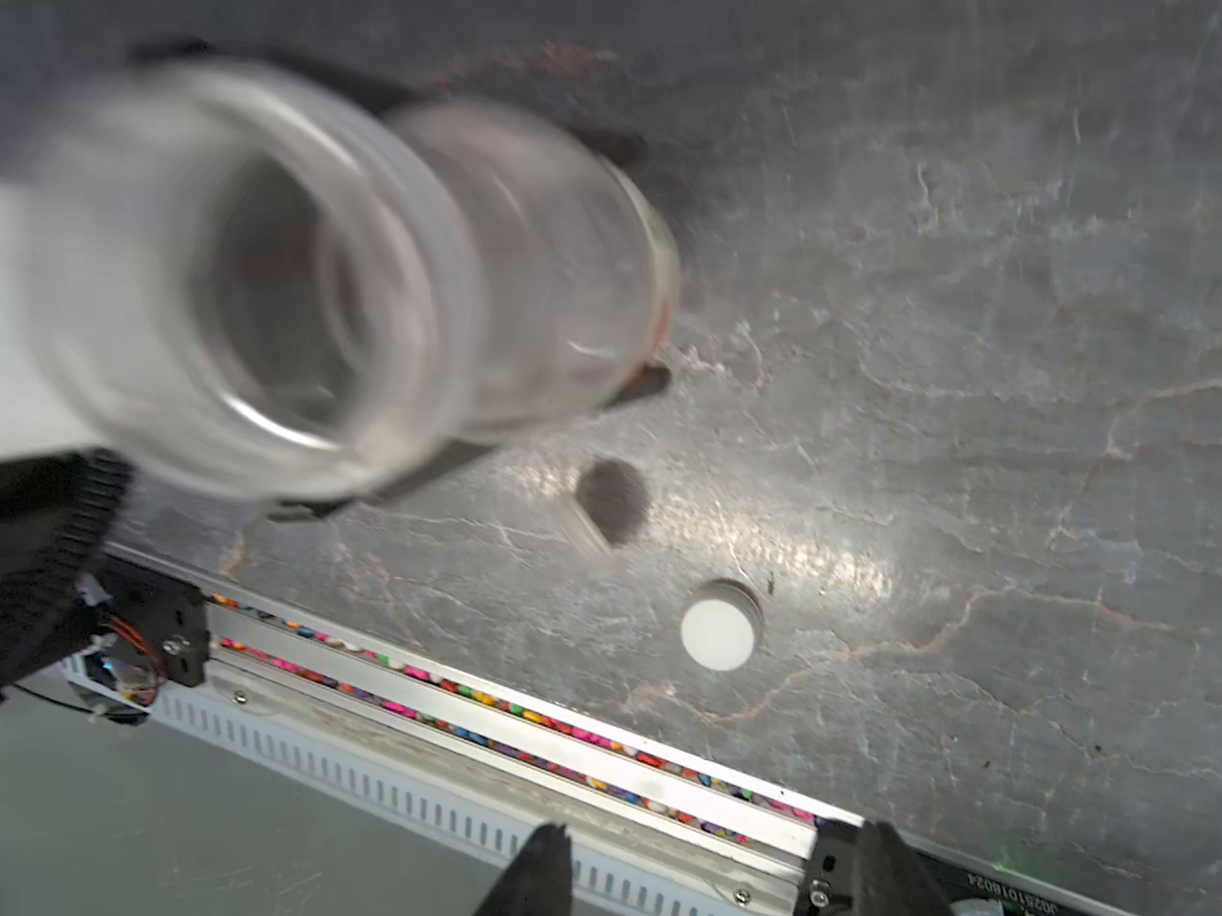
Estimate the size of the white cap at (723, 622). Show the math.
Actual span ≈ 4.1 cm
Edge pixels: (706, 666), (738, 585)
Span in pixels = √((738 − 706)² + (666 − 585)²) = 87 px
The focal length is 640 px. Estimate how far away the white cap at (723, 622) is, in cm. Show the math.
Depth = focal length × actual span / span in pixels = 640 × 4.1 / 87 = 30.2 cm
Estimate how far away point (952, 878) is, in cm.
33.3
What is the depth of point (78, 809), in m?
0.516
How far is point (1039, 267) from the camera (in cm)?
24.3
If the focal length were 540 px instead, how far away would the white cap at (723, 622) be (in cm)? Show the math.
Depth = focal length × actual span / span in pixels = 540 × 4.1 / 87 = 25.4 cm
